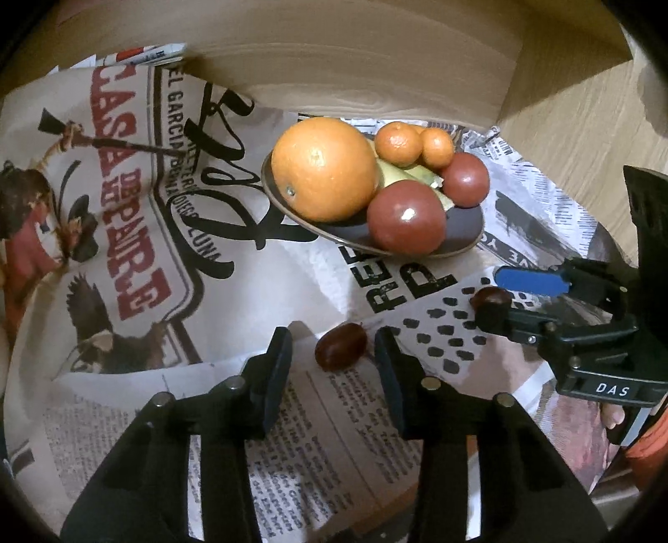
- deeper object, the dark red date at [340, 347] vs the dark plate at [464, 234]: The dark plate.
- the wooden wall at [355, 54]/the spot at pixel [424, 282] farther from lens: The wooden wall at [355, 54].
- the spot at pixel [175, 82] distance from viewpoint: 0.13 meters.
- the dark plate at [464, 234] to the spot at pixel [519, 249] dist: 0.09 meters.
